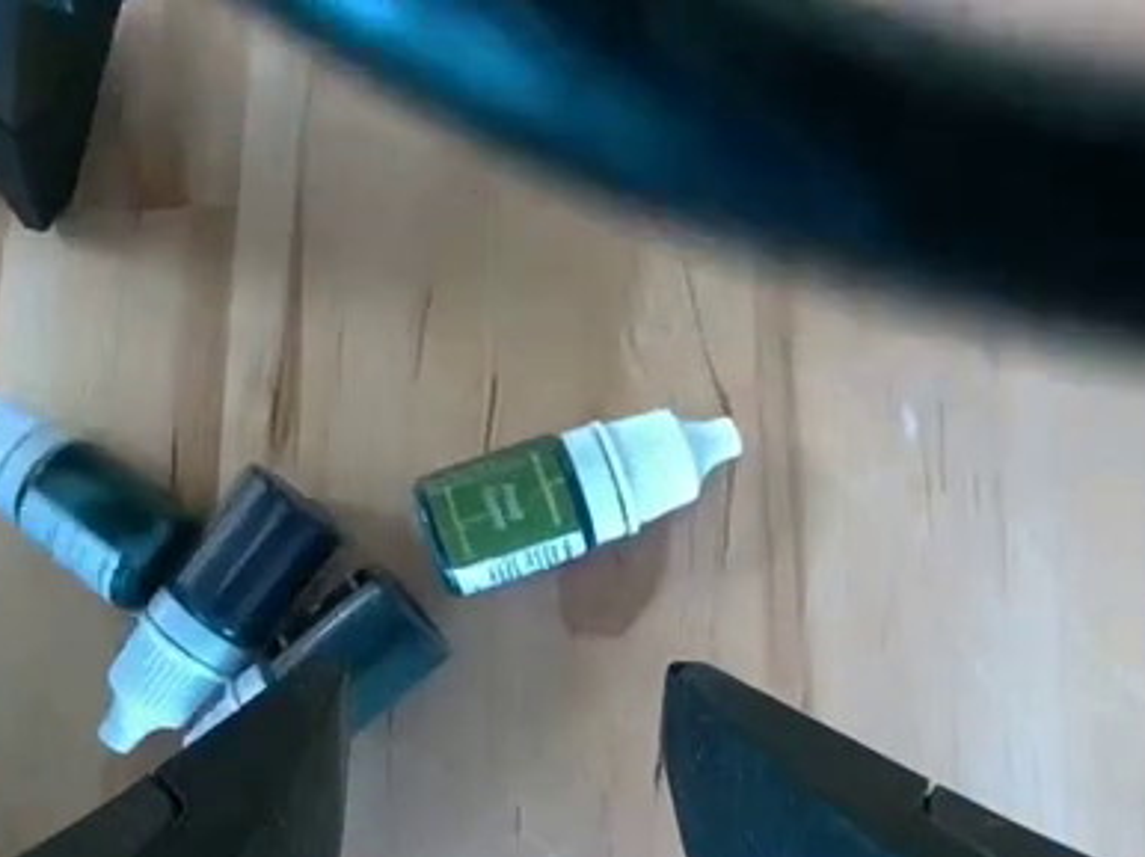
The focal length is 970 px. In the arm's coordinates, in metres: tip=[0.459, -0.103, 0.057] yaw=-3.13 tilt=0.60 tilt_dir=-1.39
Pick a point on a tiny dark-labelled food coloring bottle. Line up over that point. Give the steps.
Tiny dark-labelled food coloring bottle: pixel (520, 508)
Where the gripper would land: (534, 728)
Gap right in the image ≈ -0.001 m
Gap up in the image ≈ 0.029 m
Image right, in the arm's axes = (cos(yaw), sin(yaw)) = (cos(-3.13), sin(-3.13)) = (-1.000, -0.012)
Image up, in the arm's axes = (-sin(yaw), cos(yaw)) = (0.012, -1.000)
Move = gap right * image right + gap up * image up = -0.001 * (-1.000, -0.012) + 0.029 * (0.012, -1.000) = (0.001, -0.029) m
New position = tip + move = (0.459, -0.103) + (0.001, -0.029) = (0.460, -0.132) m
Distance to move = sqrt(0.001^2 + (-0.029)^2) = 0.029 m
Lined up to begin with (within 0.02 m)? 0.029 >= 0.02, so no
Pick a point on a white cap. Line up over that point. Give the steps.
White cap: pixel (4, 440)
Where the gripper would land: (534, 728)
Gap right in the image ≈ -0.085 m
Gap up in the image ≈ 0.047 m
Image right, in the arm's axes = (cos(yaw), sin(yaw)) = (cos(-3.13), sin(-3.13)) = (-1.000, -0.012)
Image up, in the arm's axes = (-sin(yaw), cos(yaw)) = (0.012, -1.000)
Move = gap right * image right + gap up * image up = -0.085 * (-1.000, -0.012) + 0.047 * (0.012, -1.000) = (0.086, -0.046) m
New position = tip + move = (0.459, -0.103) + (0.086, -0.046) = (0.545, -0.149) m
Distance to move = sqrt(0.086^2 + (-0.046)^2) = 0.098 m
Lined up to begin with (within 0.02 m)? 0.098 >= 0.02, so no
